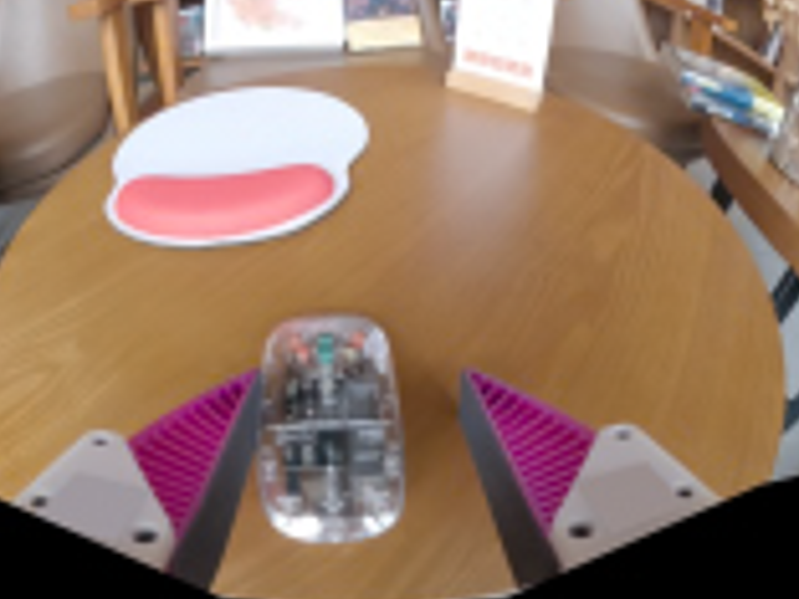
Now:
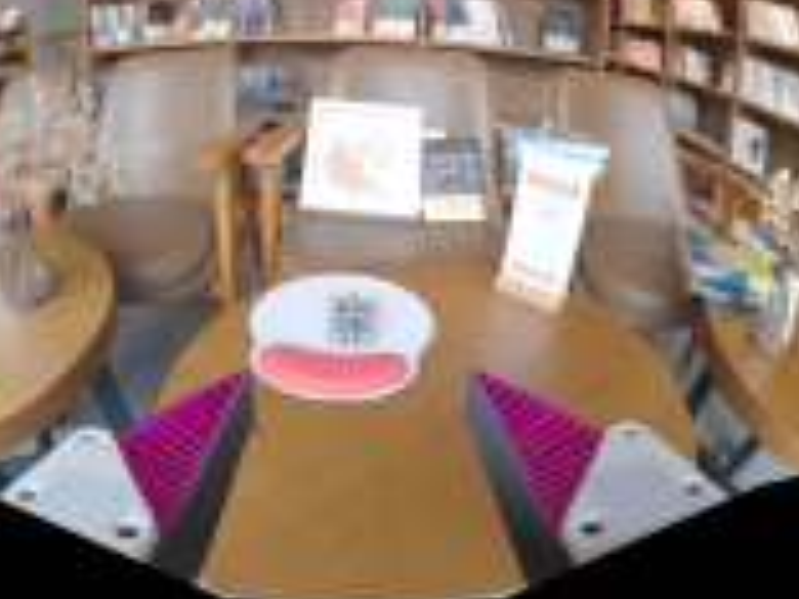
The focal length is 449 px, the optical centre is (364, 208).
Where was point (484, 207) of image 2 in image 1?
[420, 30]
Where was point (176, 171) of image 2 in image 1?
[70, 46]
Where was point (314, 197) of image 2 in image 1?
[219, 38]
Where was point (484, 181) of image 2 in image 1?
[417, 3]
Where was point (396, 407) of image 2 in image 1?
[320, 241]
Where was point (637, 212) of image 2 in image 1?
[596, 41]
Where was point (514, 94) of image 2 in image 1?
out of view
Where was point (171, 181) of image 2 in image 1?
[66, 59]
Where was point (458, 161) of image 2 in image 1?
out of view
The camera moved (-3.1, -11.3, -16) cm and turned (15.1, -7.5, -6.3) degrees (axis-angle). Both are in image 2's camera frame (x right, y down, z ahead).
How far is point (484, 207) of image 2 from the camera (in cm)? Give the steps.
Match in image 1: (420, 30)
Lens distortion: too large to triangulate
Depth ≈ 111.4 cm
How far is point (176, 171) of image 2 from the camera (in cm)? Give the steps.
Match in image 1: (70, 46)
Lens distortion: too large to triangulate
Depth ≈ 123.1 cm
